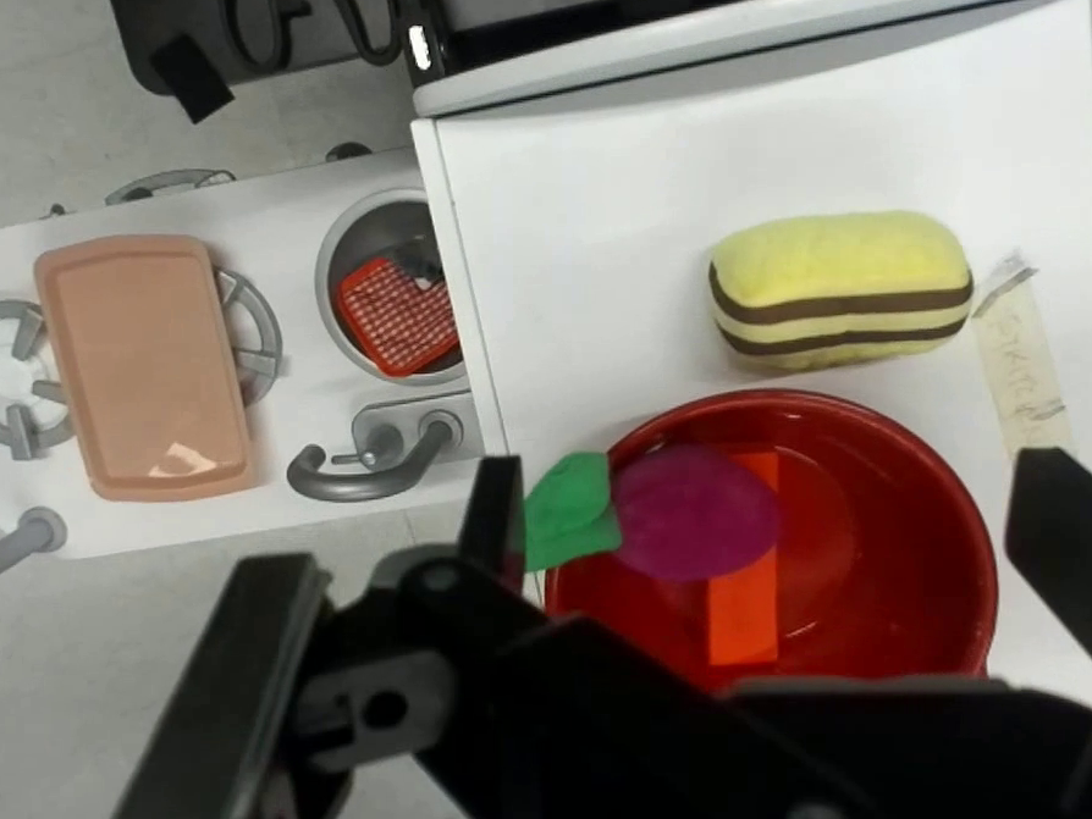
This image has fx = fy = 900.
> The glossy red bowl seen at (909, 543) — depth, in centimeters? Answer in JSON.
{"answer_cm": 33.5}
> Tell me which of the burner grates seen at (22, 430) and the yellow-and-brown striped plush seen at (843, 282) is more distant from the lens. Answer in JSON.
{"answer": "burner grates"}
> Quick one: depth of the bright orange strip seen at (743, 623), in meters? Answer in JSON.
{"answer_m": 0.353}
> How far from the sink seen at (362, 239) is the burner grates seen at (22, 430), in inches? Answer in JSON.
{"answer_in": 13.4}
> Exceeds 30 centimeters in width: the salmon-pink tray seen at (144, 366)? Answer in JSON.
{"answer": false}
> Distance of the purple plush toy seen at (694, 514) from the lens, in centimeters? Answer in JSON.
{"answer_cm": 29.9}
